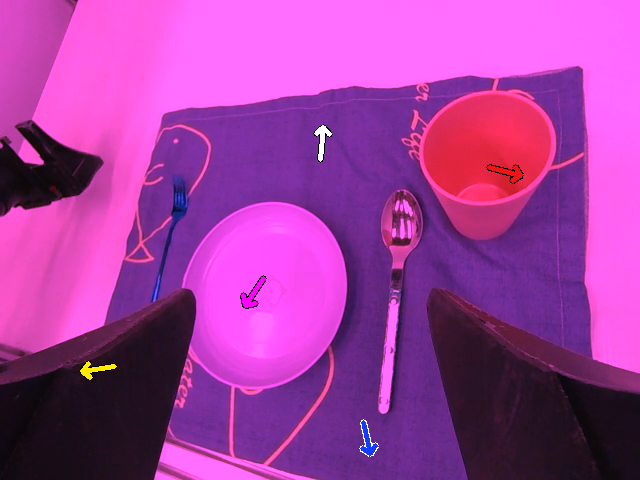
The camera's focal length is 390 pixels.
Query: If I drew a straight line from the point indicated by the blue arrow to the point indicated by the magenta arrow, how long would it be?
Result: 0.198 m
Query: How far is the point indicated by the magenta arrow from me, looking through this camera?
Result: 0.442 m
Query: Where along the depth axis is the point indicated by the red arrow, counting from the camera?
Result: 0.333 m
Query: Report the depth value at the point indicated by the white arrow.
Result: 0.471 m
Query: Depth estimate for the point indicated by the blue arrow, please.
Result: 0.352 m
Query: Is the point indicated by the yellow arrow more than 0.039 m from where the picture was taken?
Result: yes
